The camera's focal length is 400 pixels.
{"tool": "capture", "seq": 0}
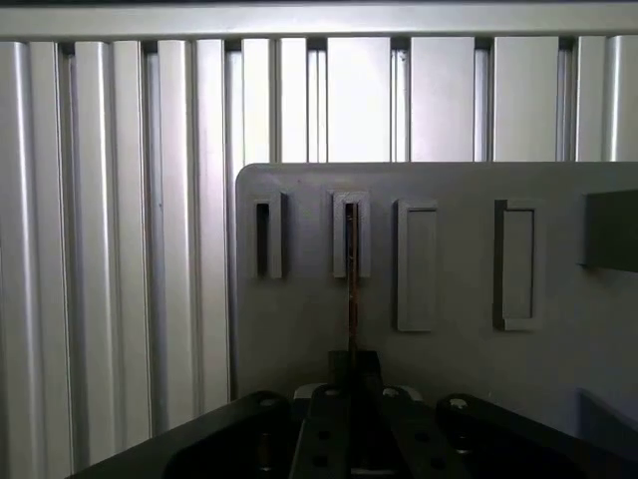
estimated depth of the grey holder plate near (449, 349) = 18.3 centimetres.
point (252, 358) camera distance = 18.5 centimetres.
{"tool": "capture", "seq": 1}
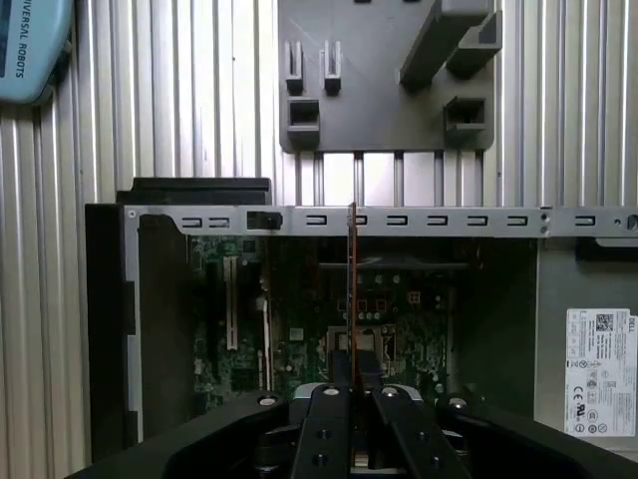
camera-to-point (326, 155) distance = 38.4 centimetres.
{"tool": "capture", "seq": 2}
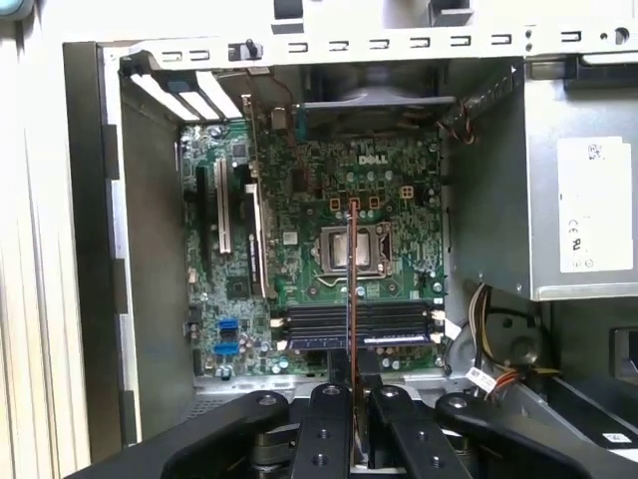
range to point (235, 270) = 37.7 centimetres.
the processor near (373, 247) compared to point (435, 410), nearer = Point (435, 410).
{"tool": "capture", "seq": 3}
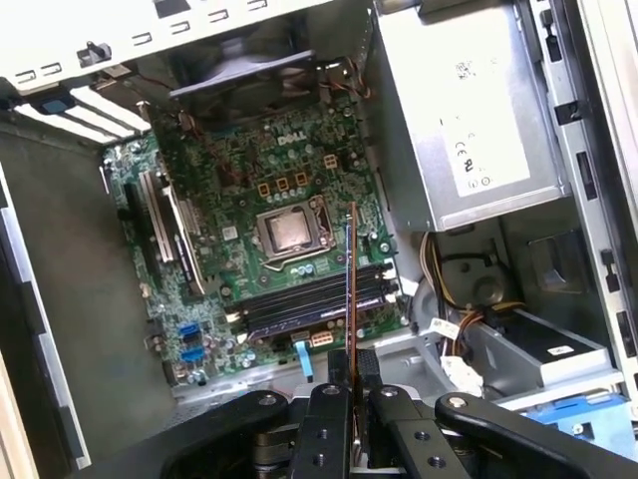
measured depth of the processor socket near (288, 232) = 37.1 centimetres.
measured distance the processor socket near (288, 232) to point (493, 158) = 19.8 centimetres.
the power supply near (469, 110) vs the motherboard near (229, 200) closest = The power supply.
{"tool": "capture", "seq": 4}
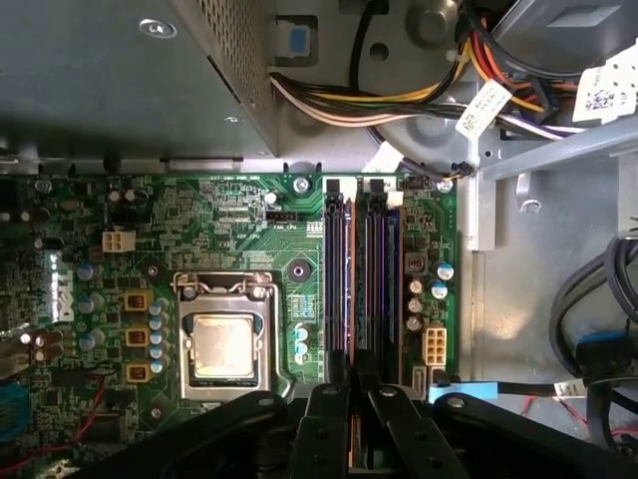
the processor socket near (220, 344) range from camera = 19.9 centimetres.
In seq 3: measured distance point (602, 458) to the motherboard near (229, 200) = 34.0 centimetres.
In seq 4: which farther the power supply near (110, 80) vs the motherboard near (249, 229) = The motherboard.
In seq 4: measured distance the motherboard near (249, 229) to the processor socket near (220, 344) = 6.0 centimetres.
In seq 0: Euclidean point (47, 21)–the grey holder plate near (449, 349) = 24.5 centimetres.
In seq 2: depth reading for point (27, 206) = 38.7 centimetres.
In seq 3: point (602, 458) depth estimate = 8.0 centimetres.
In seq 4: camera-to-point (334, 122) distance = 19.2 centimetres.
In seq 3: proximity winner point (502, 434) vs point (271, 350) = Point (502, 434).
